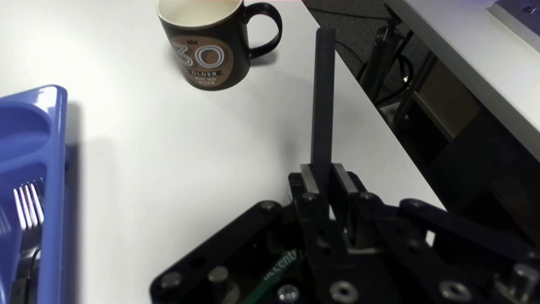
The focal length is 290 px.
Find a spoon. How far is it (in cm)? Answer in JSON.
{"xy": [324, 96], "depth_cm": 16.5}
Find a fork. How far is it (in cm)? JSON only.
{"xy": [30, 210], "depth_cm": 26.5}
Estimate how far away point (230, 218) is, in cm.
26.8
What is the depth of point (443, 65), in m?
0.588
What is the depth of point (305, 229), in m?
0.097
